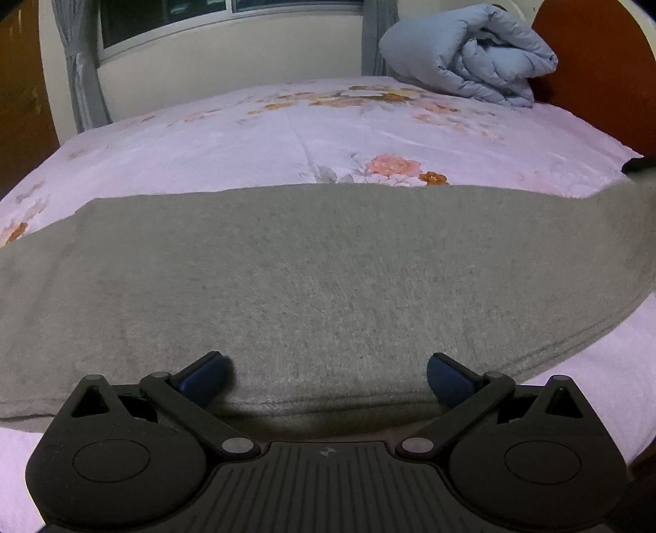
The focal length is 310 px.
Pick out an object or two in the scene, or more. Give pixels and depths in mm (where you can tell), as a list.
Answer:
- headboard (594, 62)
- bed (245, 135): 432 mm
- rolled blue quilt (472, 57): 660 mm
- grey pants (319, 278): 186 mm

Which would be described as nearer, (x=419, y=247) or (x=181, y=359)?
(x=181, y=359)

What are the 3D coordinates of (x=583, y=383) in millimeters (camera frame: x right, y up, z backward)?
(139, -54, -119)

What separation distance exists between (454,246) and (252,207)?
0.163 metres

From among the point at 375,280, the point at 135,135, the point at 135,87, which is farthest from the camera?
the point at 135,87

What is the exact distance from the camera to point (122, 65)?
3.662 ft

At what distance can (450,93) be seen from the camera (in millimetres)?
775

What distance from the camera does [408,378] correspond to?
135 mm

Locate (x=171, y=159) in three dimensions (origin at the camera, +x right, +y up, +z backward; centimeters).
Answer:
(-23.4, 18.6, -38.8)

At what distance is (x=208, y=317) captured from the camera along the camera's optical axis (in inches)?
6.44

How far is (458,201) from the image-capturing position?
0.821 feet

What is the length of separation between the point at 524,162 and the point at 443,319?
13.56 inches

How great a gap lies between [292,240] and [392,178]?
137 millimetres

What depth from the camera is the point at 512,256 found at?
7.69 inches

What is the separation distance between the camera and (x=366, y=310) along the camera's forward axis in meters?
0.166

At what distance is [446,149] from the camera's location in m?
0.357

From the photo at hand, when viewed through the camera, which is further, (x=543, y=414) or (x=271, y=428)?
(x=271, y=428)

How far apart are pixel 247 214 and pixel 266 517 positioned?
0.747ft
